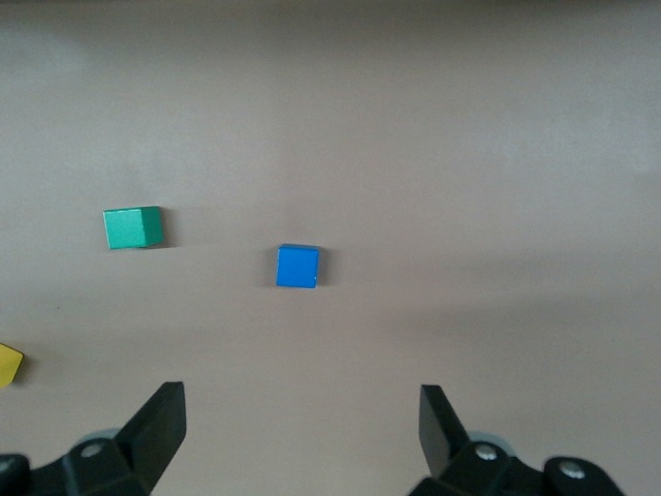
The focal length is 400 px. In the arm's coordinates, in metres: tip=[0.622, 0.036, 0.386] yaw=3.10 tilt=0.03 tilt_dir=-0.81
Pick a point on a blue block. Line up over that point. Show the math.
Blue block: at (296, 258)
Going straight down, the gripper lands at: (328, 265)
Offset right in the image ≈ -0.038 m
Offset up in the image ≈ 0.016 m
Image right, in the arm's axes = (cos(yaw), sin(yaw)) = (cos(3.10), sin(3.10)) = (-0.999, 0.042)
Image up, in the arm's axes = (-sin(yaw), cos(yaw)) = (-0.042, -0.999)
Move = offset right × image right + offset up × image up = -0.038 × (-0.999, 0.042) + 0.016 × (-0.042, -0.999) = (0.037, -0.018) m
New position = tip + move = (0.622, 0.036) + (0.037, -0.018) = (0.659, 0.018) m
Length of the move = √(0.037² + (-0.018)²) = 0.041 m
Lined up to begin with (within 0.02 m)? 0.041 ≥ 0.02, so no
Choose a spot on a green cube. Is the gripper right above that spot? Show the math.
Green cube: at (131, 227)
Going straight down, the gripper lands at: (328, 265)
Offset right in the image ≈ -0.246 m
Offset up in the image ≈ 0.058 m
Image right, in the arm's axes = (cos(yaw), sin(yaw)) = (cos(3.10), sin(3.10)) = (-0.999, 0.042)
Image up, in the arm's axes = (-sin(yaw), cos(yaw)) = (-0.042, -0.999)
Move = offset right × image right + offset up × image up = -0.246 × (-0.999, 0.042) + 0.058 × (-0.042, -0.999) = (0.243, -0.068) m
New position = tip + move = (0.622, 0.036) + (0.243, -0.068) = (0.865, -0.032) m
Length of the move = √(0.243² + (-0.068)²) = 0.252 m
Lined up (within 0.02 m)? 0.252 ≥ 0.02, so no
